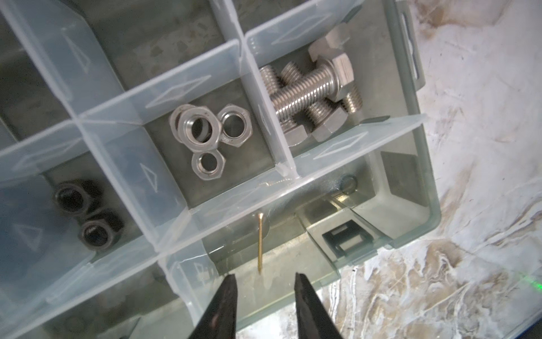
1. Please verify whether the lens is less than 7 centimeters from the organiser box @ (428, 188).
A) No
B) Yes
A)
